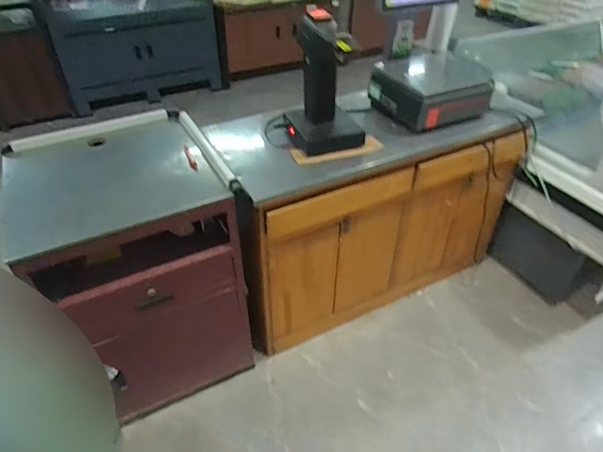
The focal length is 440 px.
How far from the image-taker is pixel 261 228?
53.51 inches

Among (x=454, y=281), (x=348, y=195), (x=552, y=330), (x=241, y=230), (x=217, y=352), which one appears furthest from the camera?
(x=454, y=281)

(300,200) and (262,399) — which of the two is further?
(262,399)

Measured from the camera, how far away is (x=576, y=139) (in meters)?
1.65

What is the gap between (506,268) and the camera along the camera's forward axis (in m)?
2.10

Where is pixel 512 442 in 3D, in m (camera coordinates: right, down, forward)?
(0.743, 0.764, 1.537)

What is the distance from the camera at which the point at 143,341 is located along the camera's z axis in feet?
4.63

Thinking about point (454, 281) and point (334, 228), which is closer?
point (334, 228)

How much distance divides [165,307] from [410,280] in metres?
1.11

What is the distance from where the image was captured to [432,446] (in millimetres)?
1492

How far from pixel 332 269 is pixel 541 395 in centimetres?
93.9

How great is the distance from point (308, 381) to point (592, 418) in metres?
1.05

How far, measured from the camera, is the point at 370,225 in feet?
5.36

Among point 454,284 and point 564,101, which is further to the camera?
point 454,284

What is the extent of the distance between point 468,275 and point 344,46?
1.38 m

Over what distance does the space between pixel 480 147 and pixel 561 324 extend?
91.2 cm

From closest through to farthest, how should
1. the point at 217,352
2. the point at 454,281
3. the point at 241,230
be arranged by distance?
the point at 241,230 → the point at 217,352 → the point at 454,281

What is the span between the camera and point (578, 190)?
169.1 centimetres

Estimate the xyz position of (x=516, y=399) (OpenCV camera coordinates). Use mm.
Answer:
(822, 663, 1666)

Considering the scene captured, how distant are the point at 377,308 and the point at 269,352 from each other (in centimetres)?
53.0

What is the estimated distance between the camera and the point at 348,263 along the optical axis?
1.69m

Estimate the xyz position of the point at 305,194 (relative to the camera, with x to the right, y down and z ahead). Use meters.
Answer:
(0.012, -0.099, 1.379)

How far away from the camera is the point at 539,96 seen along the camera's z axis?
1.83 metres
